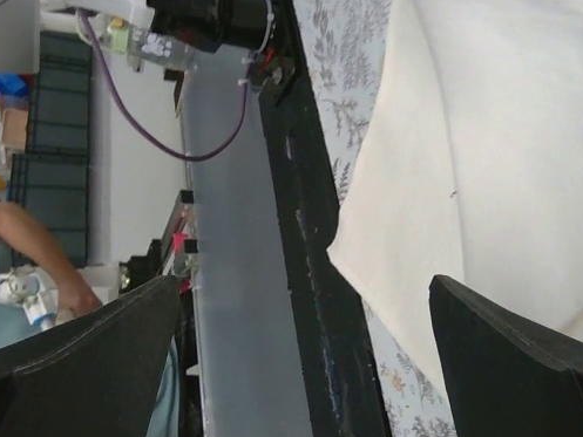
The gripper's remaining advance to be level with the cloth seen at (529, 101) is 0.117 m.
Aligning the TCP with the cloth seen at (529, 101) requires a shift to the right.
